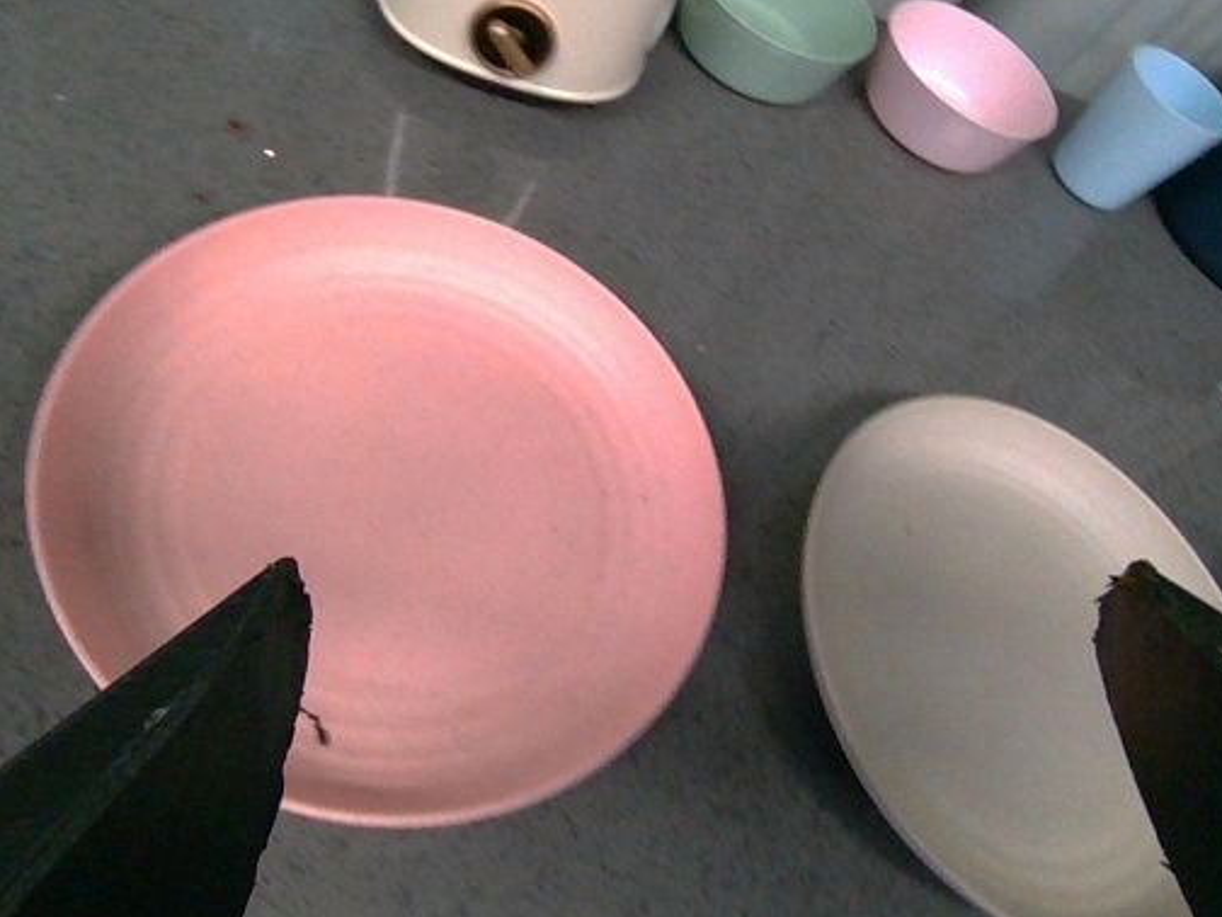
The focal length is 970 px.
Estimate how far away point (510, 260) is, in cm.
39.3
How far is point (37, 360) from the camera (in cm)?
32.2
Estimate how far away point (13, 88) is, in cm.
37.8
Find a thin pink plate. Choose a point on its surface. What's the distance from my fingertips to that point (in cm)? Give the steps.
Where the fingertips would meet: pixel (699, 599), depth: about 10.2 cm
Thin pink plate: pixel (381, 391), depth: about 36.3 cm
Forward = object depth - fingertip depth = 36.3 - 10.2 = 26.1 cm
Right of the fingertips: about -9.6 cm
Down from the fingertips: about -2.3 cm
Distance = sqrt(forward^2 + right^2 + down^2) = sqrt(26.1^2 + (-9.6)^2 + (-2.3)^2) = 27.9 cm
